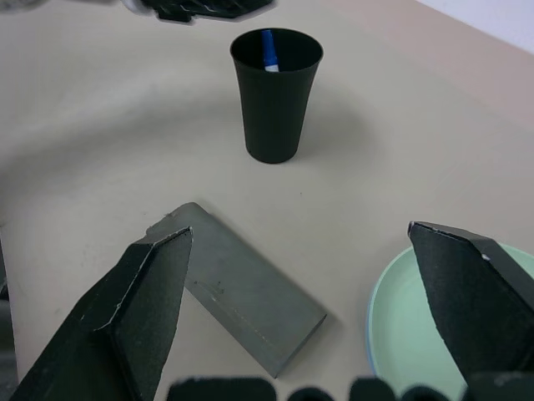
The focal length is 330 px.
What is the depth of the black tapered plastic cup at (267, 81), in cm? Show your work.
Actual size ≈ 12.3 cm
Edges: (249, 152), (282, 28)
Size in the image = √((282 − 249)² + (152 − 28)²) = 128 px
Depth = focal length × actual size / size in the image = 330 × 12.3 / 128 = 31.7 cm
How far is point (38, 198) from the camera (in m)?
0.32
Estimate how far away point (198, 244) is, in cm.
26.8
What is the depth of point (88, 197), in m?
0.32
